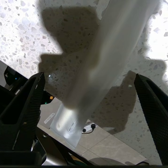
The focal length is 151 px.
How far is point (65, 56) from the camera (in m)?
0.141
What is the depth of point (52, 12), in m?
0.123
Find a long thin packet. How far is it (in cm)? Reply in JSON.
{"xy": [111, 54], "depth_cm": 12.7}
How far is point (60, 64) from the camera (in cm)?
14.6
